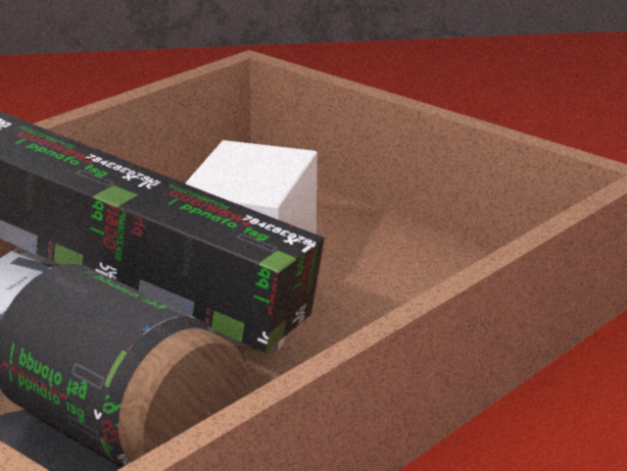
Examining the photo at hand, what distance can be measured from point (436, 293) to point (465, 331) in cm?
2.8

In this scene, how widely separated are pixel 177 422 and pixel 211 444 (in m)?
0.07

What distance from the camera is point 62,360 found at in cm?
60.2

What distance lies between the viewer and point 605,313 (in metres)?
0.76

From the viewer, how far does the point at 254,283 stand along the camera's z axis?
0.63 metres

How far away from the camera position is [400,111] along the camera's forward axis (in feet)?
2.76

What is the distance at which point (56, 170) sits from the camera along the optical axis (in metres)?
0.67

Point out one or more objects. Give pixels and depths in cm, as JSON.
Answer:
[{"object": "jar", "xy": [113, 362], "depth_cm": 58.7}]

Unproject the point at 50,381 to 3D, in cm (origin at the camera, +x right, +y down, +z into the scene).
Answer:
(-11.3, 6.2, 60.6)

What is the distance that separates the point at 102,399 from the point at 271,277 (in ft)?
0.30

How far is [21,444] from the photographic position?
2.096 ft

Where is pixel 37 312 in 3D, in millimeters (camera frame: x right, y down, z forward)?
(-121, 34, 619)

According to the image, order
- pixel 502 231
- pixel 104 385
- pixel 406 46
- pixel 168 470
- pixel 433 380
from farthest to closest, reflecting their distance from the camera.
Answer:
pixel 406 46 > pixel 502 231 > pixel 433 380 > pixel 104 385 > pixel 168 470

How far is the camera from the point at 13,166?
673mm

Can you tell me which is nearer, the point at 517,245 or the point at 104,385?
the point at 104,385

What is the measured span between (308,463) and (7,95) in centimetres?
56.8

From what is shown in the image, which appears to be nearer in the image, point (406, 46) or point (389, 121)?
point (389, 121)

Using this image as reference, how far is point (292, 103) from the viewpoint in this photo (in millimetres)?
901
